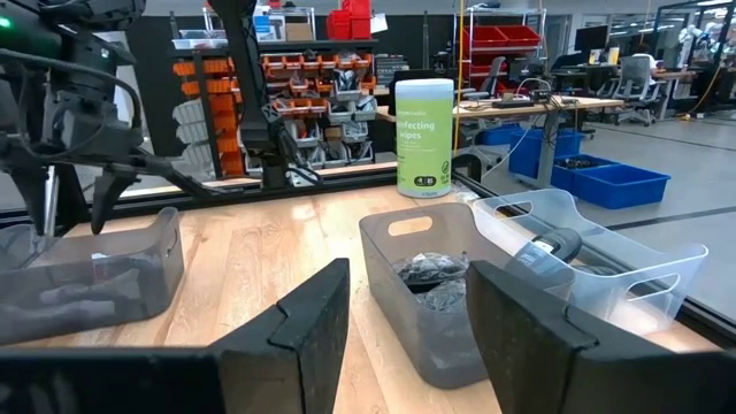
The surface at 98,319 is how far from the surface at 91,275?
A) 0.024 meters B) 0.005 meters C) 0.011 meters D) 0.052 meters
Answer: D
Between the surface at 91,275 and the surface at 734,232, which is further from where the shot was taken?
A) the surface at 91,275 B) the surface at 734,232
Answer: B
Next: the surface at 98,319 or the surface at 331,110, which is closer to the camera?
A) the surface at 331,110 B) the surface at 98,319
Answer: B
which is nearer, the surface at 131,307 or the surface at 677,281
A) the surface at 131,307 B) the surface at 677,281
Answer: B
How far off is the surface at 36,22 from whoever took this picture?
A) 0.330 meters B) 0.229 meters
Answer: A
